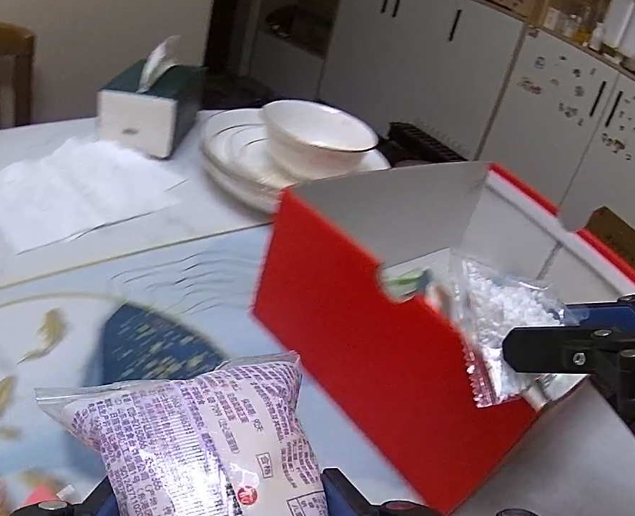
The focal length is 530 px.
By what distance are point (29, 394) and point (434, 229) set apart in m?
0.39

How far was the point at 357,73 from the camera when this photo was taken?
256.6cm

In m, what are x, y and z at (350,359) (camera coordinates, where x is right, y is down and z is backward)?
(0.021, 0.063, -0.332)

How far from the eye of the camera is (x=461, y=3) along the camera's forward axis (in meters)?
2.05

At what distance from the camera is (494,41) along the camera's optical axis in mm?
1979

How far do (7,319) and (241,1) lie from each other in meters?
3.13

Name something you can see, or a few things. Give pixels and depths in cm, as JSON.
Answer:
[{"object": "box", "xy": [347, 339], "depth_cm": 33.2}, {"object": "pellet bag", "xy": [503, 332], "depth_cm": 21.5}]

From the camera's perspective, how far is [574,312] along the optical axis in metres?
0.22

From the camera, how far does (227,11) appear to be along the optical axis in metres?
3.02

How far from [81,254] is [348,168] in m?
0.26

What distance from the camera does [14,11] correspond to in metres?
0.98

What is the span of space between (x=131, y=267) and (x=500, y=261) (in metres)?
0.36

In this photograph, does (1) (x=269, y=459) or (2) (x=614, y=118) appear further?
(2) (x=614, y=118)

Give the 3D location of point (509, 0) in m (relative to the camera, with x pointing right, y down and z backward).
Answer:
(0.846, -1.116, -2.002)

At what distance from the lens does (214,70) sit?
10.465 feet

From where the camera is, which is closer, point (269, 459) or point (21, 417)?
point (269, 459)

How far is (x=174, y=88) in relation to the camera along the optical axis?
0.56m

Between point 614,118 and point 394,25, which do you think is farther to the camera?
point 394,25
